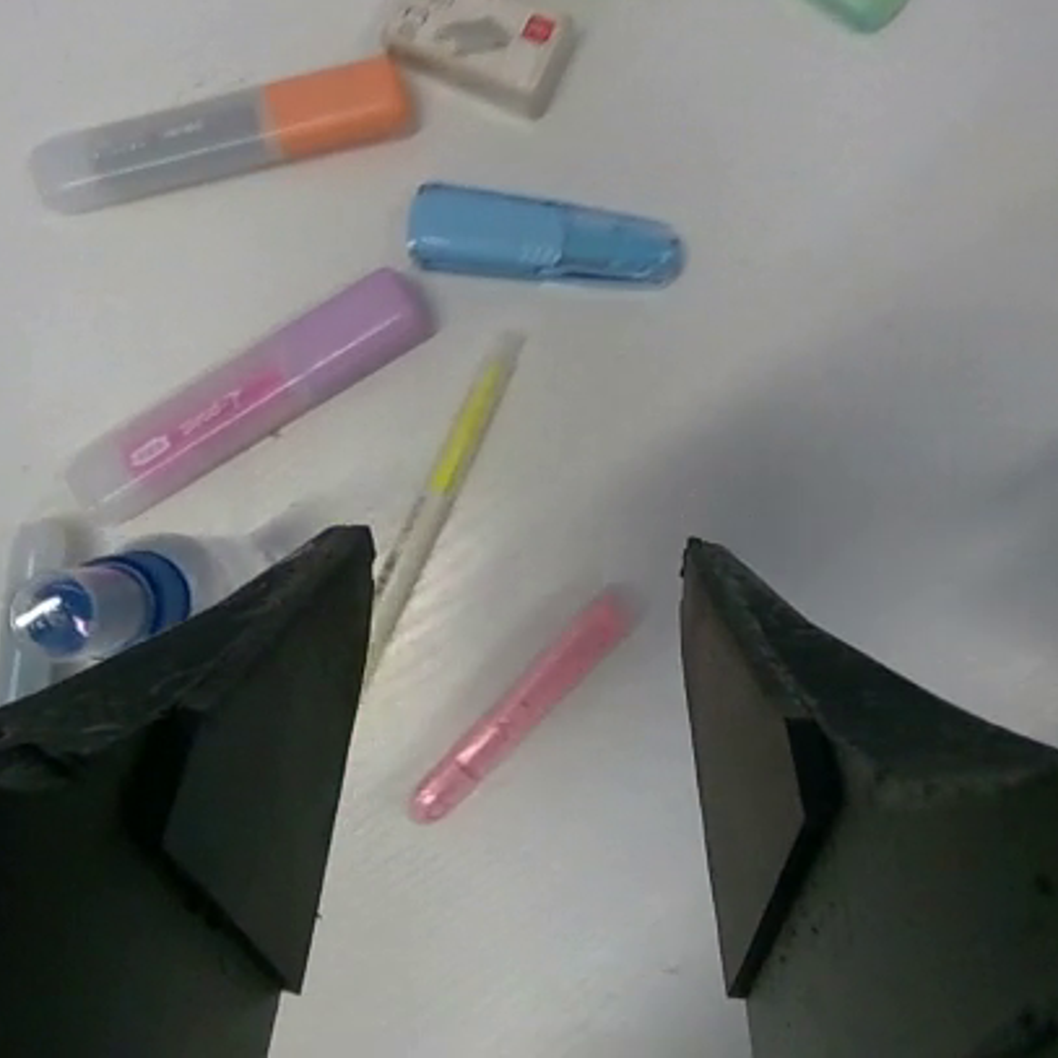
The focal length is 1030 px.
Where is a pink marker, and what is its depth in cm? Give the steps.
Position in the image: (599, 627)
Edge pixels: (414, 817), (623, 603)
Size in the image = √((623 − 414)² + (817 − 603)²) = 299 px
Actual size ≈ 8.9 cm
Depth = focal length × actual size / size in the image = 1030 × 8.9 / 299 = 30.7 cm
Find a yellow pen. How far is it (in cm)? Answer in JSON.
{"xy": [401, 565], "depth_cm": 31.5}
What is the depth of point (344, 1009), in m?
0.300
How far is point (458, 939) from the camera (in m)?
0.303
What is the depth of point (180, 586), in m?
0.221
